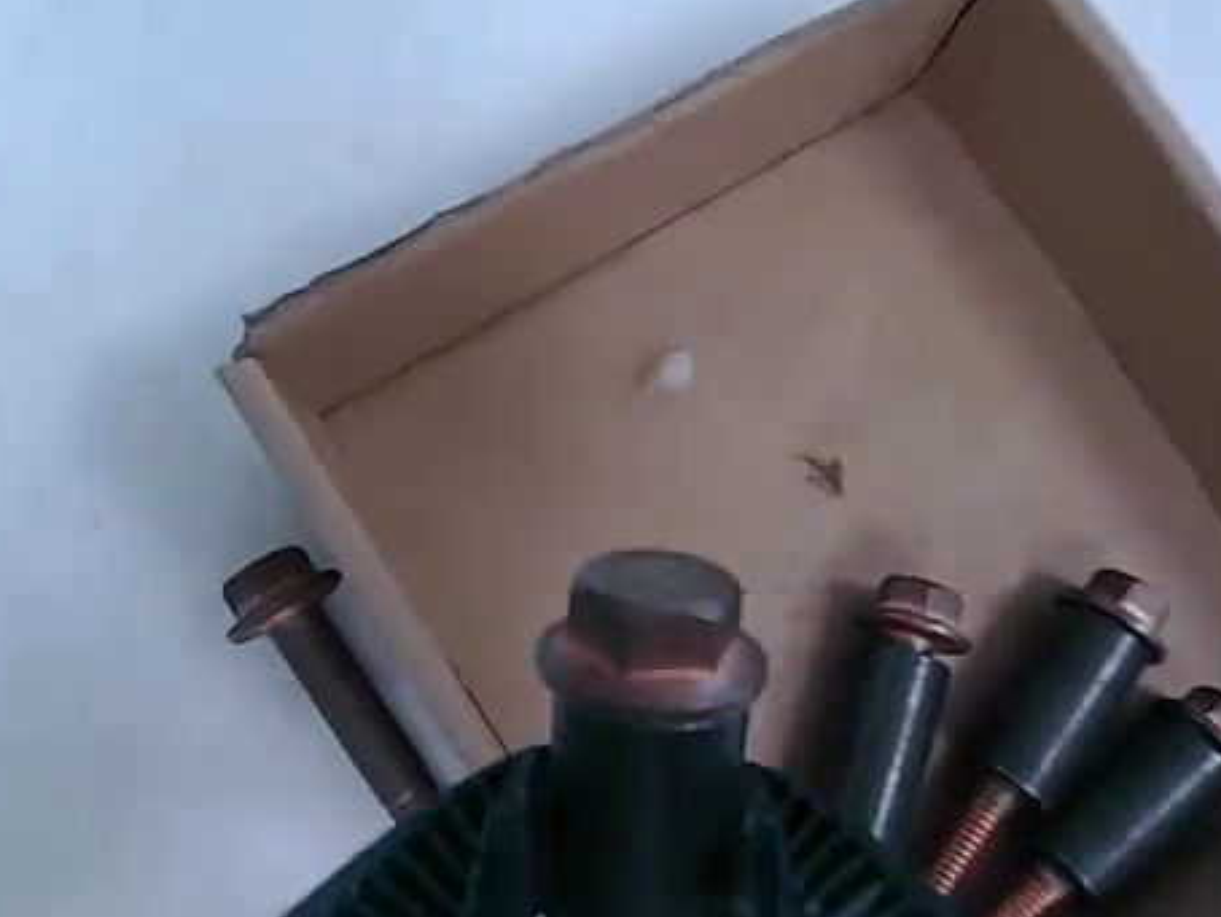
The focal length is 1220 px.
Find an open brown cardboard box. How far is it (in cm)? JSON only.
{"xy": [601, 203], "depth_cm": 21.9}
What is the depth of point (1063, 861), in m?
0.223
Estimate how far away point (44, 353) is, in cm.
22.9
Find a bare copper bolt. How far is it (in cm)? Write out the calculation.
Pixel: (332, 689)
Edges: (247, 566), (427, 766)
Size in the image = √((427 − 247)² + (766 − 566)²) = 269 px
True size ≈ 4.8 cm
Depth = focal length × true size ÷ size in the image = 1220 × 4.8 ÷ 269 = 21.8 cm
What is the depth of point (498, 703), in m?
0.228
